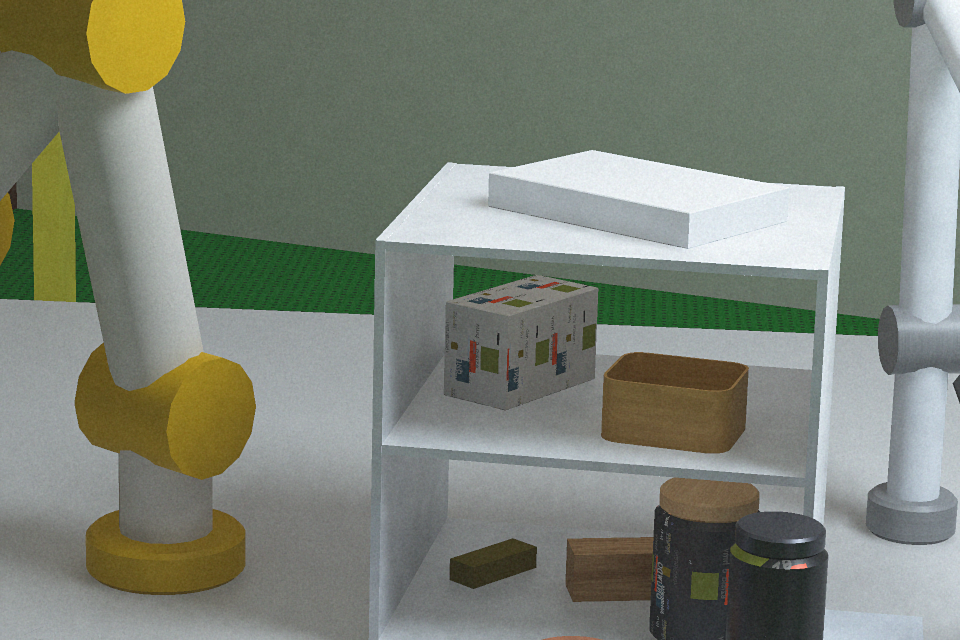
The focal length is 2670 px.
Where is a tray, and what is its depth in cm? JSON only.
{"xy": [674, 402], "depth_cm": 199.2}
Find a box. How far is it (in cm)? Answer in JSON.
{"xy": [520, 341], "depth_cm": 208.4}
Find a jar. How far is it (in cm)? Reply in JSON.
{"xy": [695, 556], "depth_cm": 199.7}
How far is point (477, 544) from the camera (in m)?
2.246
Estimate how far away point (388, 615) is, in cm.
206.9
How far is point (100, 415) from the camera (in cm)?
213.7
